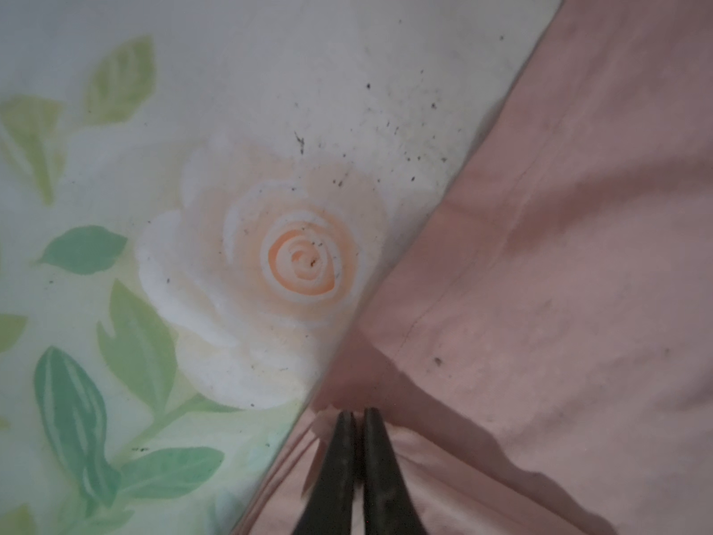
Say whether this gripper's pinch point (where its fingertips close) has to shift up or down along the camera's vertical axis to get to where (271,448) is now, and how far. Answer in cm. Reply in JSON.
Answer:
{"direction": "down", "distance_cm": 2.2}

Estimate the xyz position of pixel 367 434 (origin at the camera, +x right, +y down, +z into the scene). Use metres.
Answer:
(0.003, 0.042, 0.082)

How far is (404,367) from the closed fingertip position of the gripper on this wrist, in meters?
0.034

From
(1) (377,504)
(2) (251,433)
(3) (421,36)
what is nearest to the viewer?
(1) (377,504)

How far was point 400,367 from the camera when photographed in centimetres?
12.2

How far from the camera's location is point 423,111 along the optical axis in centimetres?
10.4

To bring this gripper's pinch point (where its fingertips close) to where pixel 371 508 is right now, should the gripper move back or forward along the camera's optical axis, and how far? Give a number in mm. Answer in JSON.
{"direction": "back", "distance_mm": 30}

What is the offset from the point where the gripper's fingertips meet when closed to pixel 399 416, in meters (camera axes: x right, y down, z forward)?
(0.017, 0.010, 0.031)

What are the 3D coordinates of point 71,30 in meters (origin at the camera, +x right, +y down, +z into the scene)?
(-0.088, -0.069, 0.092)

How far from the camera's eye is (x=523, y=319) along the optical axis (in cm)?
11.4

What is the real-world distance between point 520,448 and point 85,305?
0.571 feet

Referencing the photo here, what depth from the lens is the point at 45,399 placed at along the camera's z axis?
0.116m

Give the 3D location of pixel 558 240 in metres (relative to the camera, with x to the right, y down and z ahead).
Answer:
(0.074, -0.010, 0.109)

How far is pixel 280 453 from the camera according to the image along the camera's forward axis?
0.127 metres

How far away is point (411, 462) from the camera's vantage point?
12.8cm

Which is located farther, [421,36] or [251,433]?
[251,433]

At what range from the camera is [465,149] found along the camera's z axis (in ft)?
0.352

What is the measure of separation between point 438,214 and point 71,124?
12.6cm

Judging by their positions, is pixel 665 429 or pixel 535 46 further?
pixel 665 429

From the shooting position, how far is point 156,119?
99 mm

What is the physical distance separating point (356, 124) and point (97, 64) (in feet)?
0.275

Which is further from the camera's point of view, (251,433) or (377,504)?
(251,433)

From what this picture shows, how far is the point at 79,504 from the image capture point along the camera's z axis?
0.414ft

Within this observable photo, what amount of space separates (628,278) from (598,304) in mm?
14

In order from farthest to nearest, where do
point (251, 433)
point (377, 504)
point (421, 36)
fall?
point (251, 433) → point (421, 36) → point (377, 504)

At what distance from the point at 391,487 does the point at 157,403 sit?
3.96 inches

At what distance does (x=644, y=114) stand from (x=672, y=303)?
6.7 centimetres
